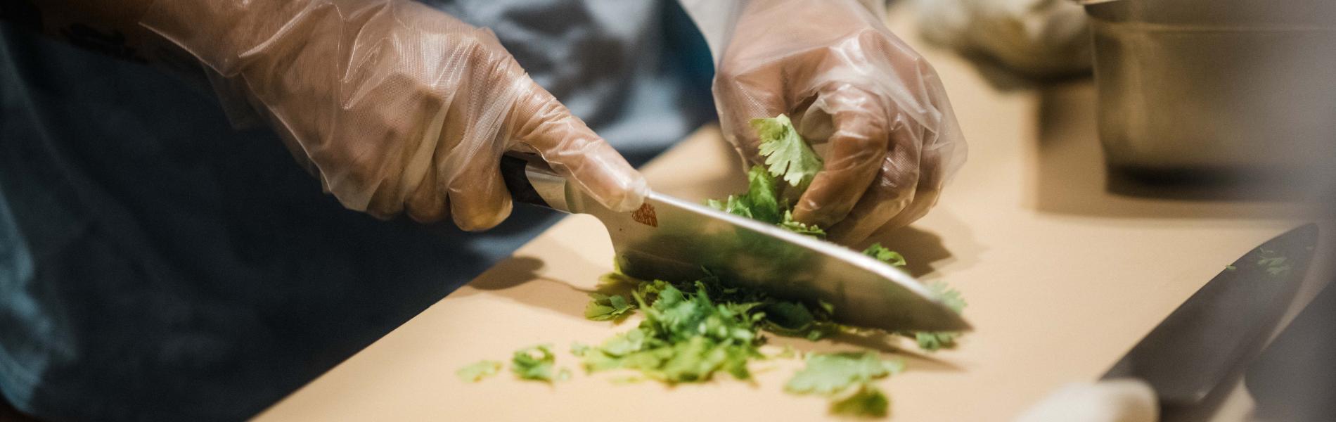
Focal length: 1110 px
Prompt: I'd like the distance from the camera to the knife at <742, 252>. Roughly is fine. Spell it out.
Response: Fifty-five centimetres

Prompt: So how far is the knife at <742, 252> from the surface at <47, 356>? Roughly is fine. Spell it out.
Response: Forty-seven centimetres

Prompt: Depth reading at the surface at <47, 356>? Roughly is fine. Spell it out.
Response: Seventy-one centimetres

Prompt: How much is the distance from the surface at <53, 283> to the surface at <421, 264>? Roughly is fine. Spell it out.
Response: Twenty-three centimetres

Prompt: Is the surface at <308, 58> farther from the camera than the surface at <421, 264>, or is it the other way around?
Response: The surface at <421, 264>

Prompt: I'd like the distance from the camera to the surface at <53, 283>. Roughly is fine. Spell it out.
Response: Seventy centimetres

